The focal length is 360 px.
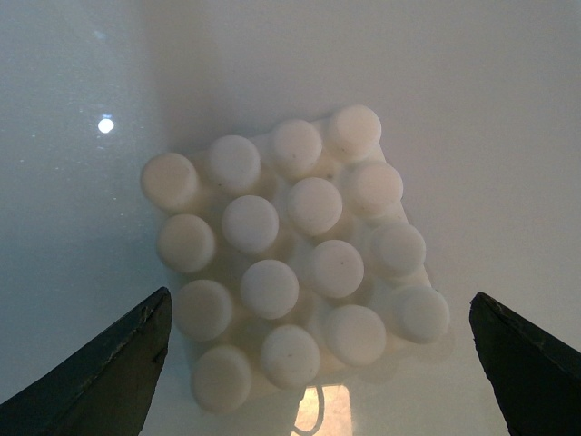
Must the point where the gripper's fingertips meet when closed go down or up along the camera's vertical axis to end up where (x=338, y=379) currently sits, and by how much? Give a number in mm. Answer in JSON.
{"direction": "down", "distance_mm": 56}

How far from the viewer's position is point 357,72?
0.213 meters

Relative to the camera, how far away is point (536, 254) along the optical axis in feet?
0.652

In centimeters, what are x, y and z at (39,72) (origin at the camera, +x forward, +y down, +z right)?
(20.3, -8.5, -14.2)

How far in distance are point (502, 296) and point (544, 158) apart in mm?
87

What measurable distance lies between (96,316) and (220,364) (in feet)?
0.233

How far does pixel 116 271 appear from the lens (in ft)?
0.601

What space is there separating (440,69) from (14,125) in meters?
0.246

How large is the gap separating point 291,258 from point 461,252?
0.312ft

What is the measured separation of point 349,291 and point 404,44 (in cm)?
15.5

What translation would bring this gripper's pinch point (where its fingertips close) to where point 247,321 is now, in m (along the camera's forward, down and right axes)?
(0.064, 0.022, -0.028)

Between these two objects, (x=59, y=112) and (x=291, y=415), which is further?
(x=59, y=112)

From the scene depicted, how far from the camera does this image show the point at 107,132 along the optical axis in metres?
0.199

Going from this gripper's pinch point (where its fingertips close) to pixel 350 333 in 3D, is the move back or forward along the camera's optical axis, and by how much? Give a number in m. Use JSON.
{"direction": "forward", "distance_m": 0.059}

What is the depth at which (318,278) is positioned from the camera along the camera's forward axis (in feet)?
0.539

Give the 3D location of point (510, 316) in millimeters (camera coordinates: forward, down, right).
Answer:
(87, 23, 54)

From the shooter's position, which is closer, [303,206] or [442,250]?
[303,206]

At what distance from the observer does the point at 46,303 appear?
7.00 inches

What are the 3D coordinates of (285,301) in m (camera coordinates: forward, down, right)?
(0.161, 0.035, -0.002)

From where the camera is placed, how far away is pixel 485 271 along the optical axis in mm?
195

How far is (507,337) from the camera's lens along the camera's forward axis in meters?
0.084

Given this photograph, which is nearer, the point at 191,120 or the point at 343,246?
the point at 343,246

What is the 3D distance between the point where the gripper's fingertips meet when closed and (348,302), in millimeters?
72

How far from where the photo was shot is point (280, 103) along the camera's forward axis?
0.207m

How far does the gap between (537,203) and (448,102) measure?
0.077 m
